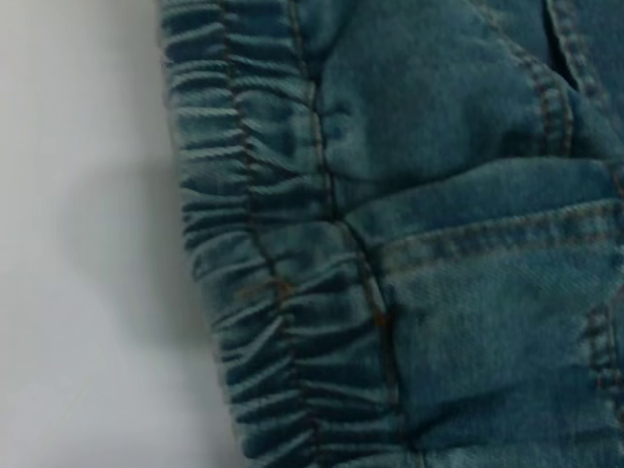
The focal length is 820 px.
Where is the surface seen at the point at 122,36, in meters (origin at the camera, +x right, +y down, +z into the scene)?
(-0.060, -0.063, 0.259)

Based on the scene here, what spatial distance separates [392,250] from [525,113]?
2.25 inches

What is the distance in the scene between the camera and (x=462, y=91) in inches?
9.51

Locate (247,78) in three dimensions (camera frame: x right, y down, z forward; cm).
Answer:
(-2.0, -4.8, 25.1)

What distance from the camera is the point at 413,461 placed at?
21.6cm

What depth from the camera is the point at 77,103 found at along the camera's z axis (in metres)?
0.25

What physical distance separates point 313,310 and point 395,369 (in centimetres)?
2.7

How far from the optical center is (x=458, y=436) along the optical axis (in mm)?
219

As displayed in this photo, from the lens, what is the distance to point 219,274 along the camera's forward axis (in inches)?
8.94

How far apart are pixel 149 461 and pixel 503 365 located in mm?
98

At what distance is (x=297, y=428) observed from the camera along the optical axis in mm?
215

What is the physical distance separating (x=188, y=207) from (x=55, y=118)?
51 mm

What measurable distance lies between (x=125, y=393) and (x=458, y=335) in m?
0.09

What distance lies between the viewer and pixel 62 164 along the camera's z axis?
0.791 ft

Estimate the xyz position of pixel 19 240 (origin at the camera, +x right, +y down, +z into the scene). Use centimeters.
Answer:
(-8.4, 0.2, 23.1)

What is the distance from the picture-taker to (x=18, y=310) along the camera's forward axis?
0.734ft

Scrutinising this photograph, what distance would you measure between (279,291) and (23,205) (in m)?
0.08

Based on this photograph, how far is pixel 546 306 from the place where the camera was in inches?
8.90
